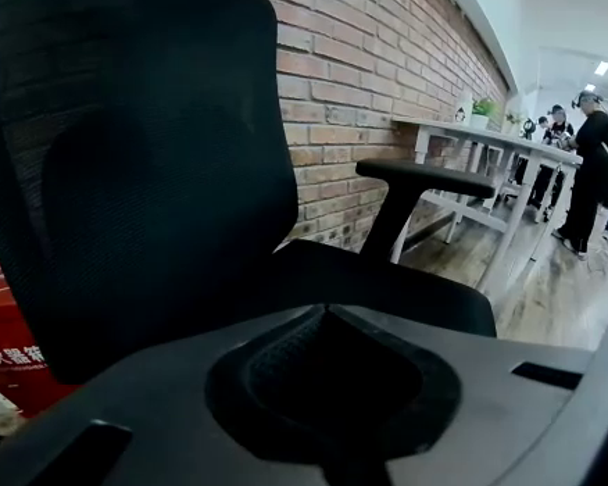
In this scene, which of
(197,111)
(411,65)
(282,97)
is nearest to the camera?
(197,111)

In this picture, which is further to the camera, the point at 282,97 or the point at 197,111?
the point at 282,97

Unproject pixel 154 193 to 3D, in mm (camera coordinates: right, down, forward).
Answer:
(-196, -57, 241)

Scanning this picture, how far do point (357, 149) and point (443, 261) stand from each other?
3.173ft

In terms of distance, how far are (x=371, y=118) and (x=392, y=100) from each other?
0.439ft

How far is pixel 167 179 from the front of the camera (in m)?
0.25

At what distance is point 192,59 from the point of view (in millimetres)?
220

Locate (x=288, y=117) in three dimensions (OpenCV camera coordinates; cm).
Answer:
(-4.5, -31.0, 46.2)

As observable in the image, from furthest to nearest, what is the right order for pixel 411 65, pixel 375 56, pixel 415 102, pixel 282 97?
pixel 415 102
pixel 411 65
pixel 375 56
pixel 282 97

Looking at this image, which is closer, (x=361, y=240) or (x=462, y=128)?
(x=462, y=128)

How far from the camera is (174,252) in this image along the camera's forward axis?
282mm

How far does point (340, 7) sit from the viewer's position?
0.34m

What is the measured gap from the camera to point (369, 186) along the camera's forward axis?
76.5cm

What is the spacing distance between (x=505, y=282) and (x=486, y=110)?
102.3 cm

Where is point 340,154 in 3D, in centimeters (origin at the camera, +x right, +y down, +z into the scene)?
(11.4, -27.6, 61.1)

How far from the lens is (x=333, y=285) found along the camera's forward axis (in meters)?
0.37

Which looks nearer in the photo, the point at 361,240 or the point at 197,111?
the point at 197,111

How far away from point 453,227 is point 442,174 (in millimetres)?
1242

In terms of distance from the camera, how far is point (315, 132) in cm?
52.5

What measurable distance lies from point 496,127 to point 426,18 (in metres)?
1.99

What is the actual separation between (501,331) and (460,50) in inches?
59.02

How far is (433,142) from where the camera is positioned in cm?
90.2

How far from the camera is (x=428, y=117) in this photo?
772 millimetres
